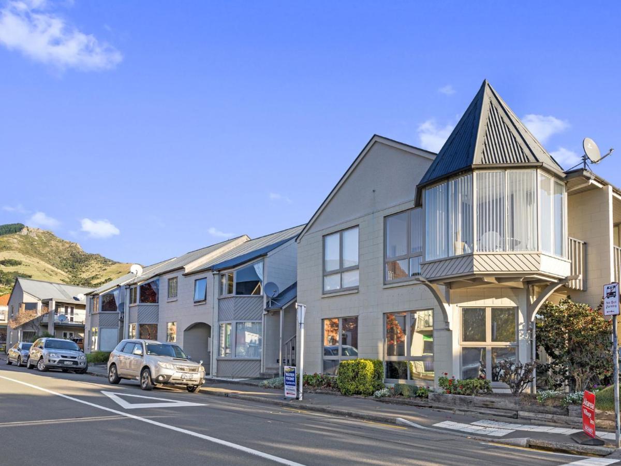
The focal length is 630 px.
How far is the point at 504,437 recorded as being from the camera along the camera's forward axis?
1173 centimetres

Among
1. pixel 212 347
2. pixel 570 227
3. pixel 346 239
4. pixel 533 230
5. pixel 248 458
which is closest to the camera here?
pixel 248 458

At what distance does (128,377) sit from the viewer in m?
21.0

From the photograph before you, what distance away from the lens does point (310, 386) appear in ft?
68.4

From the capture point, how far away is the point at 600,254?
1717 centimetres

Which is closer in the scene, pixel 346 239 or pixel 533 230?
pixel 533 230

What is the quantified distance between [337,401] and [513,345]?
16.2 feet

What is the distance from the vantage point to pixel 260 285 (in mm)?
27500

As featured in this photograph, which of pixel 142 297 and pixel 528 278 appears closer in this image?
pixel 528 278

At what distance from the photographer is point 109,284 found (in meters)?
46.9

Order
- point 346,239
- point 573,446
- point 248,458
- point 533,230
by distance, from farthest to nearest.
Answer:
point 346,239, point 533,230, point 573,446, point 248,458

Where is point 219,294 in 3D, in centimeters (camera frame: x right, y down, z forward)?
(-427, 289, 2925)

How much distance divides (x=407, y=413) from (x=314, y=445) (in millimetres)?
5345

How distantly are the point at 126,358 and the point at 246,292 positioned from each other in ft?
25.5

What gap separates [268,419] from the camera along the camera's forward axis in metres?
12.8

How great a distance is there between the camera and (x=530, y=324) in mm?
16219

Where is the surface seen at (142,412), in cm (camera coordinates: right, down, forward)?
(-351, 374, 1305)

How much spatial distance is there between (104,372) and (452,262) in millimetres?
21368

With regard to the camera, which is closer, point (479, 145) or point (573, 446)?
point (573, 446)

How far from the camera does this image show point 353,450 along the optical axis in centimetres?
937

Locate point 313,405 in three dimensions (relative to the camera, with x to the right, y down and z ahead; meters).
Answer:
(0.07, 4.48, 16.23)

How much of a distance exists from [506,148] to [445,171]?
1.60m

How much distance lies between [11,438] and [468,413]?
9.84 metres
